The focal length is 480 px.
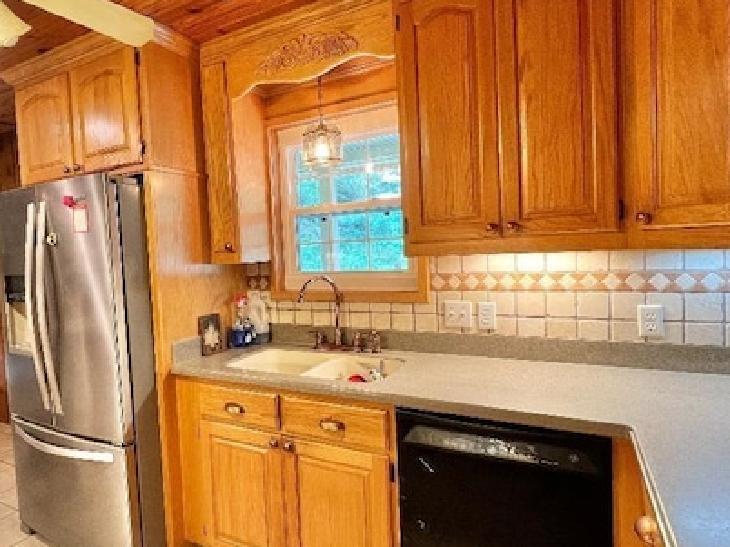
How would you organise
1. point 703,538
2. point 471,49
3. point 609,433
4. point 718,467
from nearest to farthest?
point 703,538, point 718,467, point 609,433, point 471,49

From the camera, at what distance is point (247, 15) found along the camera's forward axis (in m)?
1.99

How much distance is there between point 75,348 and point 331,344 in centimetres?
117

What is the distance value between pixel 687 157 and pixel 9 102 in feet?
11.8

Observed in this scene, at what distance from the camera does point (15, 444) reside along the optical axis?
215 cm

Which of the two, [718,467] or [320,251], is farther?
[320,251]

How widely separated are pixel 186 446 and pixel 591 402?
63.6 inches

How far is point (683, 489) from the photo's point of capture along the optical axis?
1.04 m

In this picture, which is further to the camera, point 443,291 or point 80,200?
point 443,291

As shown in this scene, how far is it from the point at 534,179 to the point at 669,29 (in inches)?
19.6

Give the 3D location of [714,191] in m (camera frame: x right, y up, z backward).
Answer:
(0.89, 0.22, -1.44)

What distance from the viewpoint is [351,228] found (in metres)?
2.44

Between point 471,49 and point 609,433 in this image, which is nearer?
point 609,433

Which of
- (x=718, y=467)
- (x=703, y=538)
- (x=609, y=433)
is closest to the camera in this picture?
(x=703, y=538)

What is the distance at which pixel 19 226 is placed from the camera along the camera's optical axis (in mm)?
1954

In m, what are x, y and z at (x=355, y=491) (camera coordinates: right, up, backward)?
(-0.05, -0.79, -1.76)

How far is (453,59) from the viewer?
176cm

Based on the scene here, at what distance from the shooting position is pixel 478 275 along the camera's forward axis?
2130 millimetres

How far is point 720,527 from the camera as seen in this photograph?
91 centimetres

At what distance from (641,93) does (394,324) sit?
1239mm

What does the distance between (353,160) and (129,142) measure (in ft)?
3.48

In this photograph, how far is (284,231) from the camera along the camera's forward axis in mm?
2498

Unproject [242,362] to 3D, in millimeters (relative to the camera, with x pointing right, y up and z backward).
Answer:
(-582, -411, -2147)
